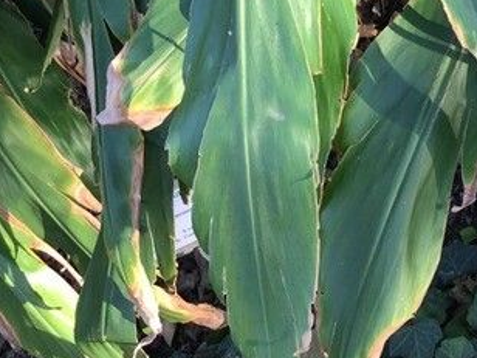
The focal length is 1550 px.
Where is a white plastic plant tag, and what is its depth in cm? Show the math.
Position in the image: (183, 223)
Edges: (177, 185), (186, 253)
Size in pixels = √((186 - 177)² + (253 - 185)²) = 69 px
Real size ≈ 5.4 cm
Distance = focal length × real size / size in pixels = 1550 × 5.4 / 69 = 121.3 cm
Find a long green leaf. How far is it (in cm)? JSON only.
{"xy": [250, 48], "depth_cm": 96.3}
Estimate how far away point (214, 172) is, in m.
0.963
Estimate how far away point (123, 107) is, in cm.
98.1
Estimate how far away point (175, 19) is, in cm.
100.4
